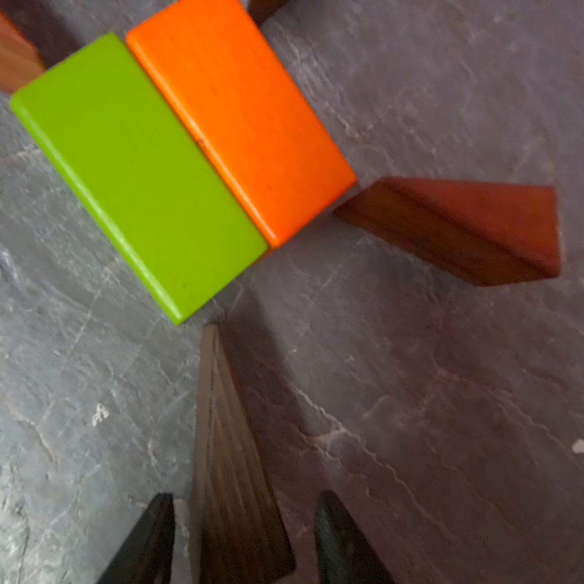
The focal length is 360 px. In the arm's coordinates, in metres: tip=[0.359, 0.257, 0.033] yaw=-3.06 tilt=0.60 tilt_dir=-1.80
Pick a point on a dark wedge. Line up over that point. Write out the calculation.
Dark wedge: pixel (228, 434)
Where the gripper would land: (242, 519)
Gap right in the image ≈ -0.006 m
Gap up in the image ≈ 0.023 m
Image right, in the arm's axes = (cos(yaw), sin(yaw)) = (cos(-3.06), sin(-3.06)) = (-0.997, -0.082)
Image up, in the arm's axes = (-sin(yaw), cos(yaw)) = (0.082, -0.997)
Move = gap right · image right + gap up · image up = -0.006 · (-0.997, -0.082) + 0.023 · (0.082, -0.997) = (0.008, -0.022) m
Goal = tip + move = (0.359, 0.257) + (0.008, -0.022) = (0.367, 0.235) m
Length of the move = √(0.008² + (-0.022)²) = 0.023 m
Lined up to begin with (within 0.02 m)? 0.023 ≥ 0.02, so no
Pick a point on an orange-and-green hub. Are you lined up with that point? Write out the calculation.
Orange-and-green hub: pixel (137, 177)
Where the gripper would land: (242, 519)
Gap right in the image ≈ -0.029 m
Gap up in the image ≈ 0.079 m
Image right, in the arm's axes = (cos(yaw), sin(yaw)) = (cos(-3.06), sin(-3.06)) = (-0.997, -0.082)
Image up, in the arm's axes = (-sin(yaw), cos(yaw)) = (0.082, -0.997)
Move = gap right · image right + gap up · image up = -0.029 · (-0.997, -0.082) + 0.079 · (0.082, -0.997) = (0.035, -0.076) m
Goal = tip + move = (0.359, 0.257) + (0.035, -0.076) = (0.394, 0.181) m
Length of the move = √(0.035² + (-0.076)²) = 0.084 m
Lined up (within 0.02 m)? 0.084 ≥ 0.02, so no
